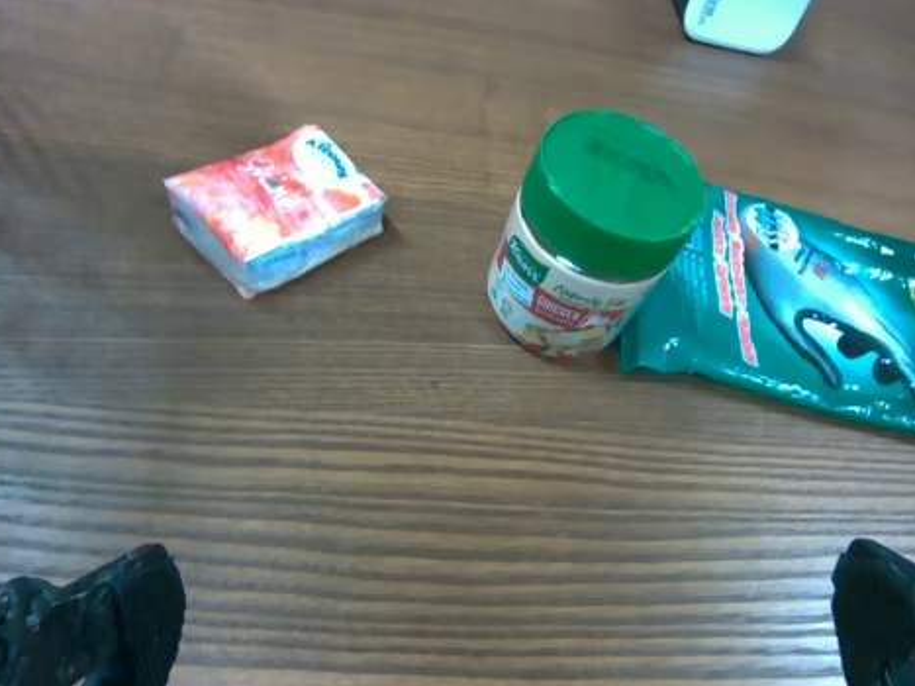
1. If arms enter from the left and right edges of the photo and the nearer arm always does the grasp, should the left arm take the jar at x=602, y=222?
no
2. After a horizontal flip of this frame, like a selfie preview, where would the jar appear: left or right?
left
